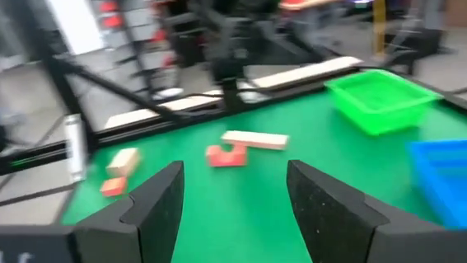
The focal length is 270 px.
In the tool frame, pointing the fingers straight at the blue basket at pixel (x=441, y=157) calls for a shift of 28.7 cm to the right and 10.0 cm down.
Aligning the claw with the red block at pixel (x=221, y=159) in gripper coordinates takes 1.2 cm to the right and 17.0 cm down.
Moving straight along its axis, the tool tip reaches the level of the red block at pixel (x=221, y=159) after 33.0 cm.
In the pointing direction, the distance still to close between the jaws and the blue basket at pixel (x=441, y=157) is 20.5 cm.
